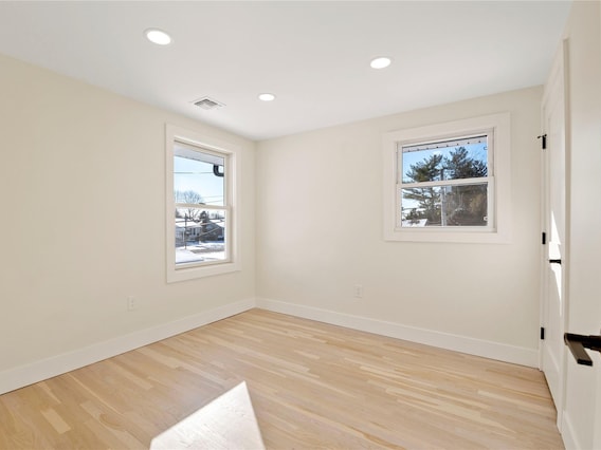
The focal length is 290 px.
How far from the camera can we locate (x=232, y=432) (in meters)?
1.67

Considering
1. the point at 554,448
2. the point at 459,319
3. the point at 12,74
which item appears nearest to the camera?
the point at 554,448

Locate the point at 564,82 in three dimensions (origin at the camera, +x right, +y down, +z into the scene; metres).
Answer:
(1.42, -0.77, 1.65)

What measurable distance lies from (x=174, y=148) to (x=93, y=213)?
3.69ft

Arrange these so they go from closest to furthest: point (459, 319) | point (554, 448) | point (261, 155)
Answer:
point (554, 448) < point (459, 319) < point (261, 155)

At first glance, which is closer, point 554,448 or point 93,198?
point 554,448

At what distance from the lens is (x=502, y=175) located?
272 cm

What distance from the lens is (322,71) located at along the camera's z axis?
7.58 feet

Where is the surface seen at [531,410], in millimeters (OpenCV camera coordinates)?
(1497, 1206, 1983)

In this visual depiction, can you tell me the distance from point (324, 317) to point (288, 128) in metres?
2.41

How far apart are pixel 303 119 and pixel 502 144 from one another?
6.42ft

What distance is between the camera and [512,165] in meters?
2.69

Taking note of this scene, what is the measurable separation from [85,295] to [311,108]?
108 inches

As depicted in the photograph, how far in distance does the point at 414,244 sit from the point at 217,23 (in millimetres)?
2619

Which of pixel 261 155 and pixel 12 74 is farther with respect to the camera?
pixel 261 155

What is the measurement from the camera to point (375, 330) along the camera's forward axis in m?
3.31

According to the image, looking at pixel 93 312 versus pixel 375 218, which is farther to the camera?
pixel 375 218

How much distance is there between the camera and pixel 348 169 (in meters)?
3.51

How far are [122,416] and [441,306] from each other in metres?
2.82

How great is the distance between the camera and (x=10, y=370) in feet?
6.53

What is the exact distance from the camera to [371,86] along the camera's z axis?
2.58 m

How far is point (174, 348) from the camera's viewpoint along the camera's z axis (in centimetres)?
279

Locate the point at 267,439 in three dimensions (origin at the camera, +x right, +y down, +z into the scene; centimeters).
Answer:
(-19, 120, 163)
